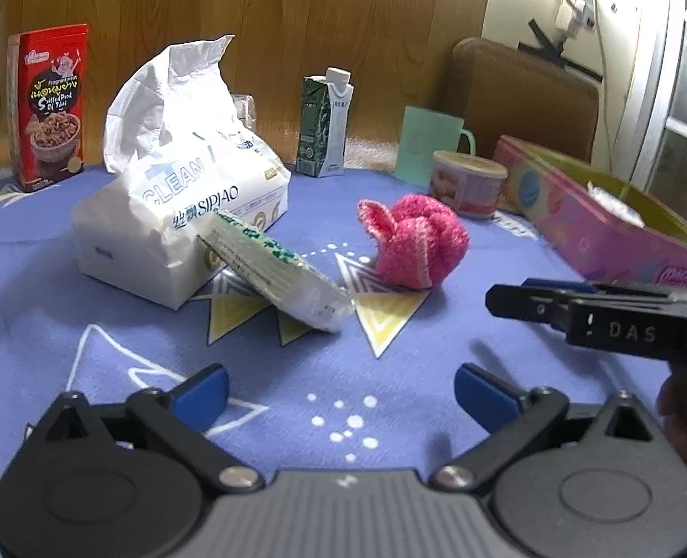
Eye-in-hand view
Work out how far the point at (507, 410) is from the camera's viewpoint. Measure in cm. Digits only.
9.5
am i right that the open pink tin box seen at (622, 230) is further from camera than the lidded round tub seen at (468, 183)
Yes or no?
no
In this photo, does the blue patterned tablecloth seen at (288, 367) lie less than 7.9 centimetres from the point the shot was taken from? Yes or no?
no
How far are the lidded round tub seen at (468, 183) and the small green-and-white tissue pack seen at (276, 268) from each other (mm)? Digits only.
272
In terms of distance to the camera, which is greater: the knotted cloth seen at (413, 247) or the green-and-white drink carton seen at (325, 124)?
green-and-white drink carton
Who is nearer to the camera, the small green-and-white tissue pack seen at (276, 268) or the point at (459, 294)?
small green-and-white tissue pack seen at (276, 268)
